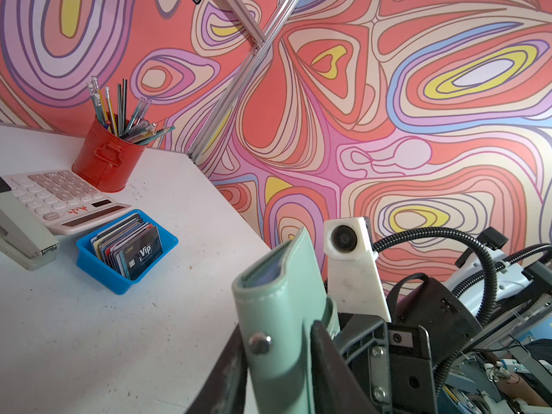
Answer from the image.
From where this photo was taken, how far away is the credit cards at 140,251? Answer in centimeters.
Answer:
about 37.3 centimeters
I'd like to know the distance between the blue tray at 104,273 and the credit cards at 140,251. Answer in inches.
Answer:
about 2.2 inches
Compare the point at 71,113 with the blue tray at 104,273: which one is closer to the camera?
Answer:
the blue tray at 104,273
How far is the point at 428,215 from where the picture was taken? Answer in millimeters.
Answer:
about 642 millimeters
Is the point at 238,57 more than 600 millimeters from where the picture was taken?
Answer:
yes
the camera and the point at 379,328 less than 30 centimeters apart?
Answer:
yes
